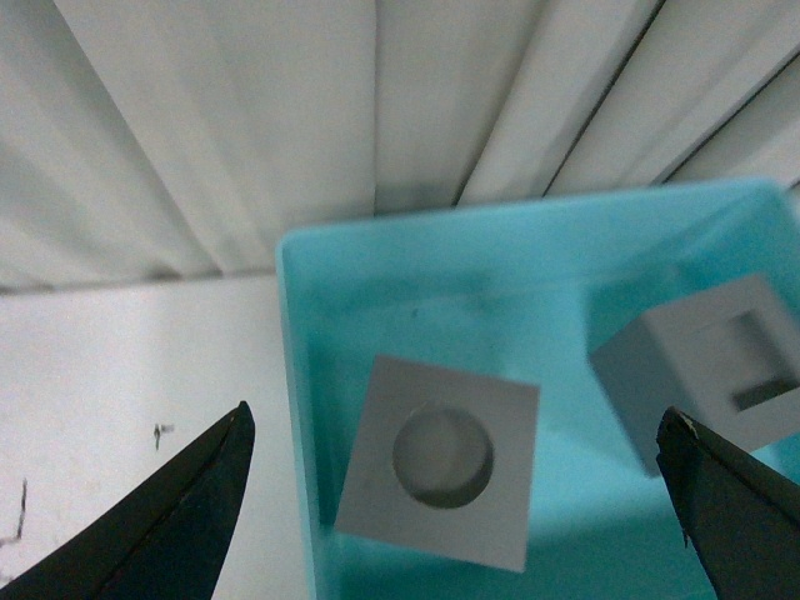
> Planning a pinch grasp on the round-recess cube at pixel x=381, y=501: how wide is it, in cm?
~8.8 centimetres.
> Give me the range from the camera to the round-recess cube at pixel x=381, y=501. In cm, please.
~23.4 centimetres.
